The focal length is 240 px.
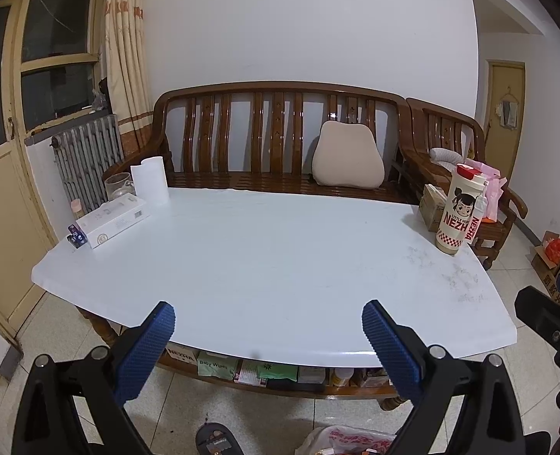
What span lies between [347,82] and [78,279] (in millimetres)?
1604

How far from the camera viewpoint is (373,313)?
0.323 feet

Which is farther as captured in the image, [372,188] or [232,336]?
[372,188]

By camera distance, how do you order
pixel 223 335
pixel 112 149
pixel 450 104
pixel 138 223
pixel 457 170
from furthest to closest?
pixel 450 104, pixel 112 149, pixel 138 223, pixel 457 170, pixel 223 335

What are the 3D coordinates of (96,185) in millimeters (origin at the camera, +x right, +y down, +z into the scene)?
(-1004, -243, 1002)

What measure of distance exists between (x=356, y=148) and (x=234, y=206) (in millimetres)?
929

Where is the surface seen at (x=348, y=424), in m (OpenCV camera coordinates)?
(0.228, 0.617, 0.532)

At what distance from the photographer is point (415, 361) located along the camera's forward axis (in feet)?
0.205

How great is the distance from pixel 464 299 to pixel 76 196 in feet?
5.025

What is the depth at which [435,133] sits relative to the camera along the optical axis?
1271mm

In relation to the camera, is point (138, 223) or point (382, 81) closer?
point (138, 223)

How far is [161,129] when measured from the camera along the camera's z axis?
1.321 metres

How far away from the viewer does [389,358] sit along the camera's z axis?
0.258ft

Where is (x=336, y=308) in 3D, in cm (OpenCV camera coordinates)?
(8.5, 12.2, 33.6)

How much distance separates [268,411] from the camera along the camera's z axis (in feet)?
1.904

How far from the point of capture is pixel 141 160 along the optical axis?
1135mm

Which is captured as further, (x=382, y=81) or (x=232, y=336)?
(x=382, y=81)

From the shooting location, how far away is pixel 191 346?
0.910 feet

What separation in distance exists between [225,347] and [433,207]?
0.541 m

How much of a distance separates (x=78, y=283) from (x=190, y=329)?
0.281 meters

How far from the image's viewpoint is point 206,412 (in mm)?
559

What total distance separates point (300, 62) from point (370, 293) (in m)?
1.416

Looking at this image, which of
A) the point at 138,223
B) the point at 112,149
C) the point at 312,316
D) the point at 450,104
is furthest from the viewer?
the point at 450,104
